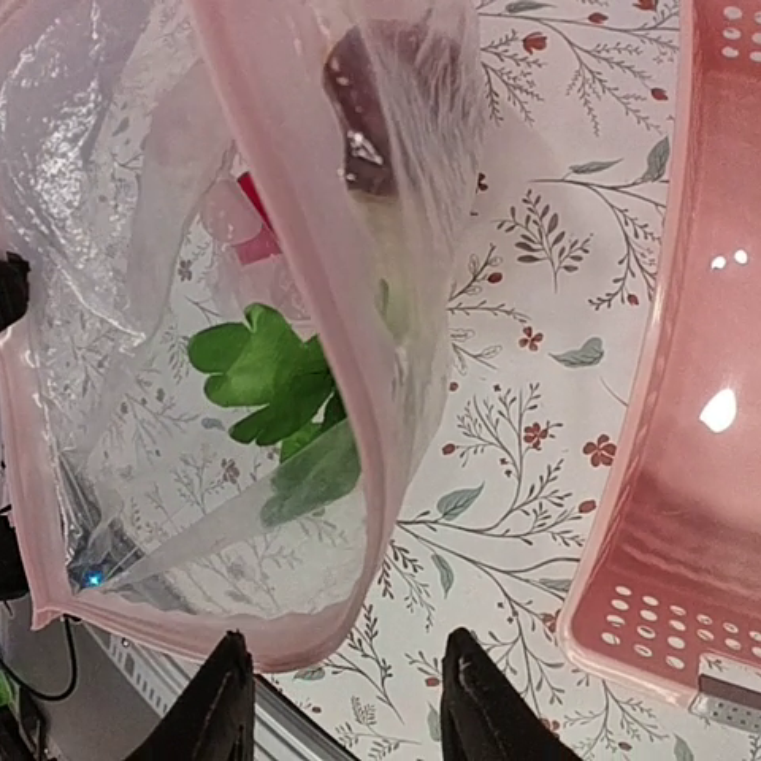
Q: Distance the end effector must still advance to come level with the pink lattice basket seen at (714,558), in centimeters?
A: Roughly 8.9cm.
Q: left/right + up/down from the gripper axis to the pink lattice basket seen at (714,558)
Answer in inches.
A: Move 7.2in right and 3.2in down.
